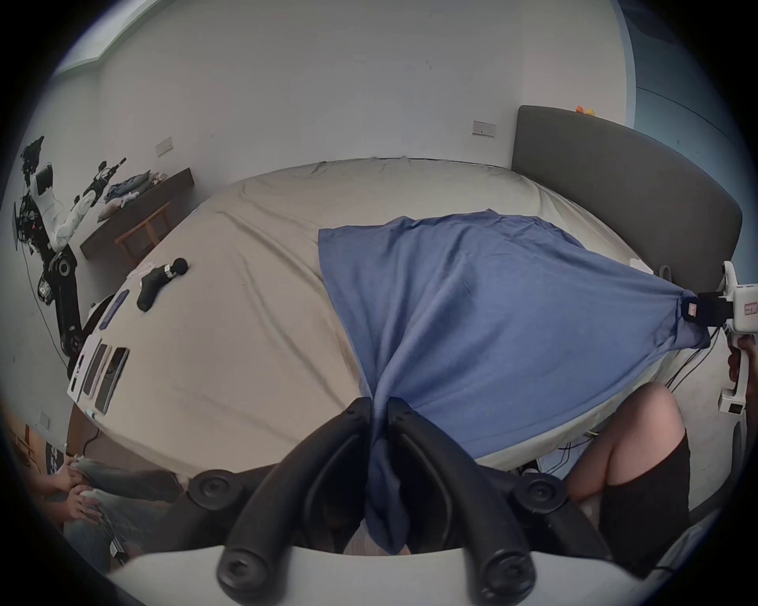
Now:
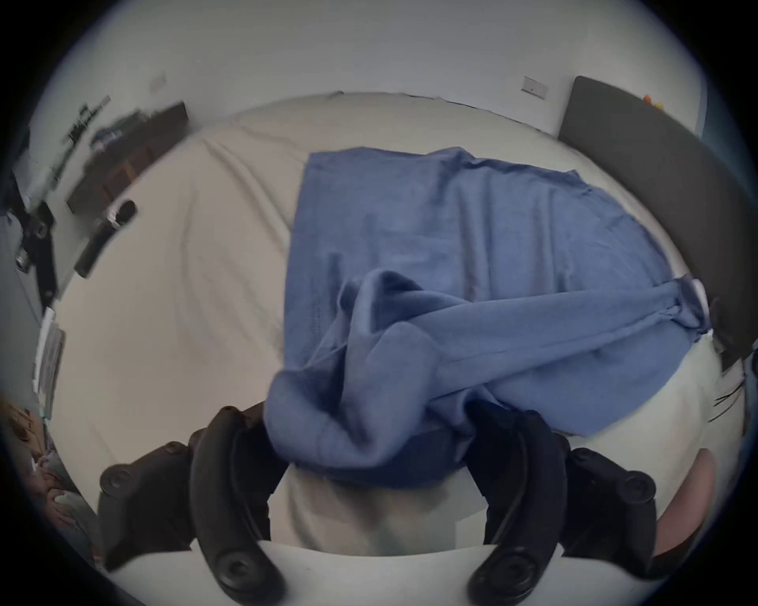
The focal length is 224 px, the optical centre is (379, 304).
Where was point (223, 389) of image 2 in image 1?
[301, 339]
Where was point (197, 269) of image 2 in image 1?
[273, 298]
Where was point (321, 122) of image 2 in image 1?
[317, 200]
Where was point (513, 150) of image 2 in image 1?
[451, 201]
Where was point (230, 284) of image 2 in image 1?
[295, 303]
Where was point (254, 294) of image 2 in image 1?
[309, 305]
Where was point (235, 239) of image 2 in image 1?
[290, 284]
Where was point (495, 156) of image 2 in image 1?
[433, 213]
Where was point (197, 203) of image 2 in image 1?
[253, 265]
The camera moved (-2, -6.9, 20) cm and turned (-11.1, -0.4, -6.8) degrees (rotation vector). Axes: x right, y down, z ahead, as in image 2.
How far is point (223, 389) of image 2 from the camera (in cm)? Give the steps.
Same point in image 1: (301, 339)
Lens distortion: too large to triangulate
Depth by eye ≈ 9.9 cm
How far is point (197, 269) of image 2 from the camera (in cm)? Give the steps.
Same point in image 1: (273, 298)
Lens distortion: too large to triangulate
Depth by eye ≈ 14.5 cm
